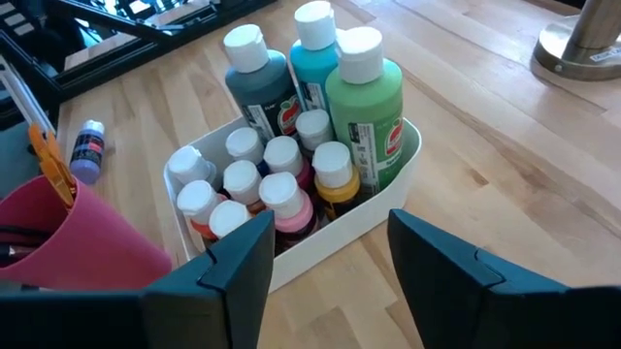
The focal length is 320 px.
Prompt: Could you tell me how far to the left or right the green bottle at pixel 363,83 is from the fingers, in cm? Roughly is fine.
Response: right by 2

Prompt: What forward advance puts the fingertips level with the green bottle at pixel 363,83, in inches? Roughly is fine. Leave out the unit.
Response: 4

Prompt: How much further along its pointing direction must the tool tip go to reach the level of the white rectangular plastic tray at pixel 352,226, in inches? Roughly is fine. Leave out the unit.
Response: 5

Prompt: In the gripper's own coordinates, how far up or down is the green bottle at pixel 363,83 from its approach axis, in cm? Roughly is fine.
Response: up by 4

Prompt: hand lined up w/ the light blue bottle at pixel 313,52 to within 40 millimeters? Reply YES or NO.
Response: NO

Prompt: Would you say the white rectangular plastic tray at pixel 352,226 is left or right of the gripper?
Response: right

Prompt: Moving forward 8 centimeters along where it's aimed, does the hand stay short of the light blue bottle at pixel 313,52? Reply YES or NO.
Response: YES

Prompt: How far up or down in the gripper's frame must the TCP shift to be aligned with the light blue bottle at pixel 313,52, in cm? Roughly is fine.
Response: up by 6

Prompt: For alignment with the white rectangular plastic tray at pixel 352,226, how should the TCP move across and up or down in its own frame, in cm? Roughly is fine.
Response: right by 3, down by 8

